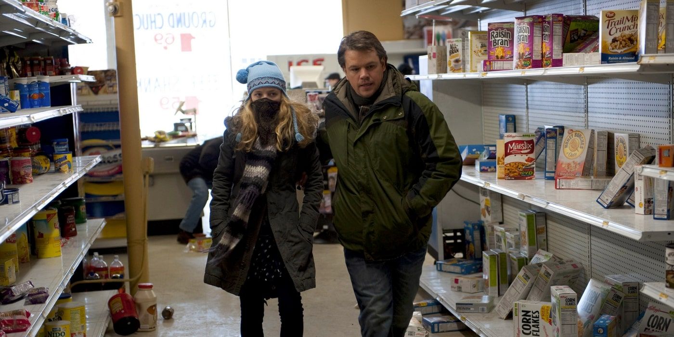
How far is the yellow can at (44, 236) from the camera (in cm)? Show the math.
Endpoints: (44, 209), (50, 257)
True size ≈ 27.3 cm
Size in pixels = √((50 - 44)² + (257 - 209)²) = 48 px
Focal length ≈ 690 px
Distance = focal length · true size / size in pixels = 690 · 27.3 / 48 = 392.4 cm
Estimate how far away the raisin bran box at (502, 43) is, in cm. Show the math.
Endpoints: (501, 22), (501, 60)
True size ≈ 20.7 cm
Size in pixels = 60 - 22 = 38 px
Distance = focal length · true size / size in pixels = 690 · 20.7 / 38 = 375.9 cm
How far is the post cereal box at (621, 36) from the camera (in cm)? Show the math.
Endpoints: (619, 9), (619, 63)
True size ≈ 20.7 cm
Size in pixels = 63 - 9 = 54 px
Distance = focal length · true size / size in pixels = 690 · 20.7 / 54 = 264.5 cm
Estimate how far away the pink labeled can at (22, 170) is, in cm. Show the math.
Endpoints: (21, 156), (21, 184)
True size ≈ 14.9 cm
Size in pixels = 184 - 156 = 28 px
Distance = focal length · true size / size in pixels = 690 · 14.9 / 28 = 367.2 cm
